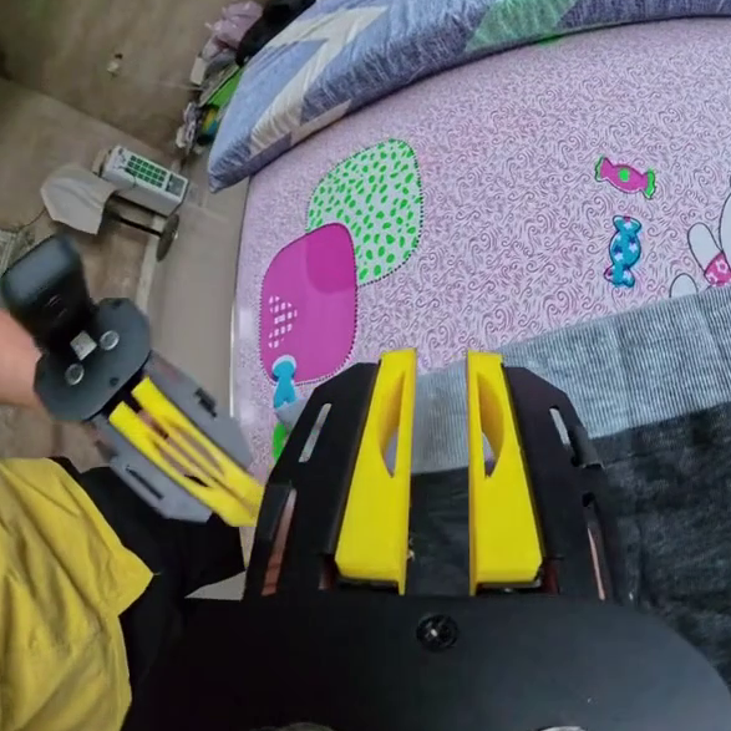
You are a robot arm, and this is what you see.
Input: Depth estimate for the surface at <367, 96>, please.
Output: I'd say 283 mm.
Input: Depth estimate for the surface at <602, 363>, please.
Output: I'd say 138 mm.
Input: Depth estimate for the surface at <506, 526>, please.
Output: I'd say 62 mm.
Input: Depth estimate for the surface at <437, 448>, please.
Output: I'd say 171 mm.
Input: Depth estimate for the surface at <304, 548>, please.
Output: I'd say 64 mm.
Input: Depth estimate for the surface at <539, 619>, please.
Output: I'd say 41 mm.
